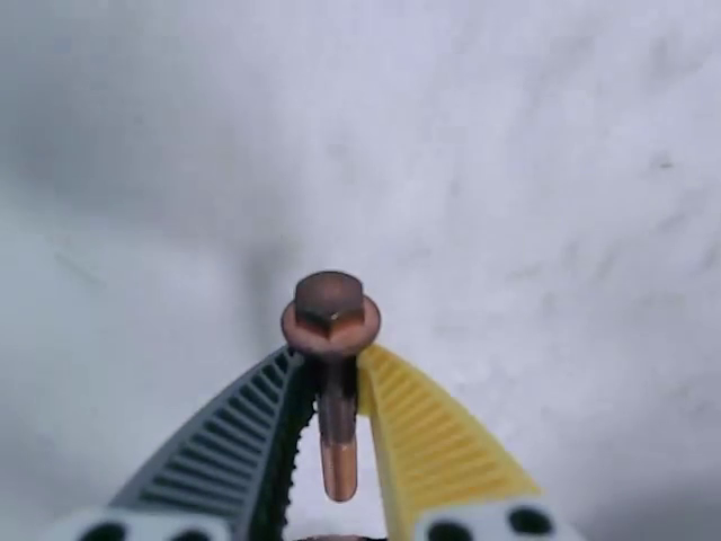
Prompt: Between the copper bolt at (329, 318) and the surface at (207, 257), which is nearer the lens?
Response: copper bolt at (329, 318)

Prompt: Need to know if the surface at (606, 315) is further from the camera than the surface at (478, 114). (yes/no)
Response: yes

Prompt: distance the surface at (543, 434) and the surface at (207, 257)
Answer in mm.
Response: 136

